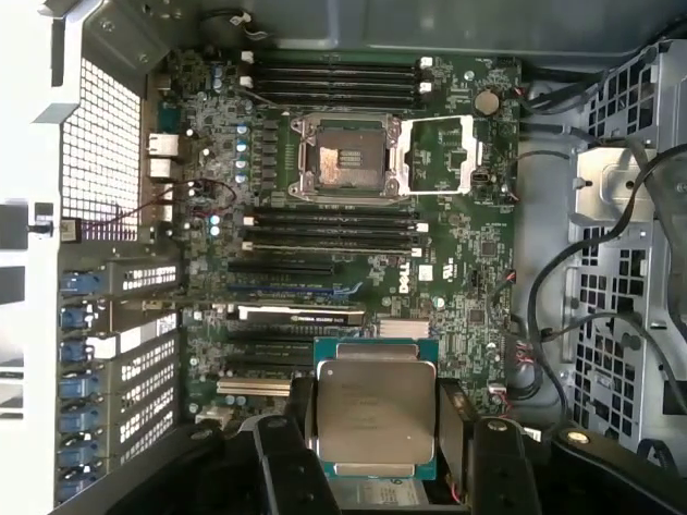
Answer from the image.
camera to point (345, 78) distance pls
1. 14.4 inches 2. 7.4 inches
1.

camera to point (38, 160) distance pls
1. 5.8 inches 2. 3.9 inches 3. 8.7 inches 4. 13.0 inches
3.

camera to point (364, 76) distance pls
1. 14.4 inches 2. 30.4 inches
1.

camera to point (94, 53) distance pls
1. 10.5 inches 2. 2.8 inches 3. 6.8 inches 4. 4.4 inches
1.

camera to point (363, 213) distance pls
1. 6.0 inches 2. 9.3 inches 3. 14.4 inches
3.

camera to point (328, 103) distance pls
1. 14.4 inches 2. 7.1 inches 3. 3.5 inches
1.

